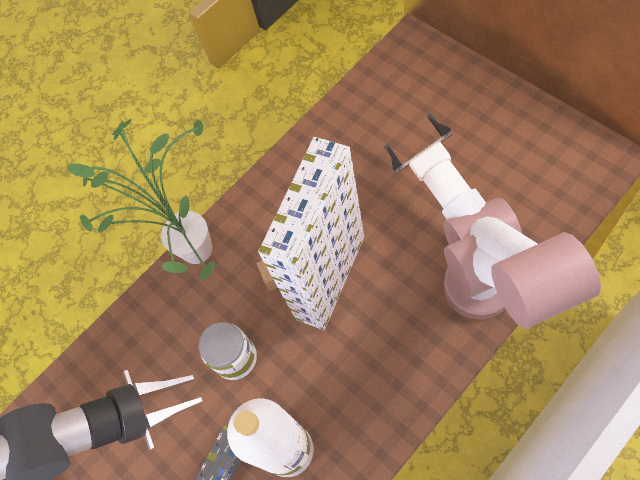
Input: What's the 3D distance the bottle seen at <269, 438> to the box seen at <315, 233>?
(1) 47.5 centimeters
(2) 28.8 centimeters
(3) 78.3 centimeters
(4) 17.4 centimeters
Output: (2)
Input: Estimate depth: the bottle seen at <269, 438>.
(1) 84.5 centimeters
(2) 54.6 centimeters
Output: (1)
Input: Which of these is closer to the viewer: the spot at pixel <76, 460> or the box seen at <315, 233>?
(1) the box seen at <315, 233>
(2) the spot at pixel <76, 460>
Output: (1)
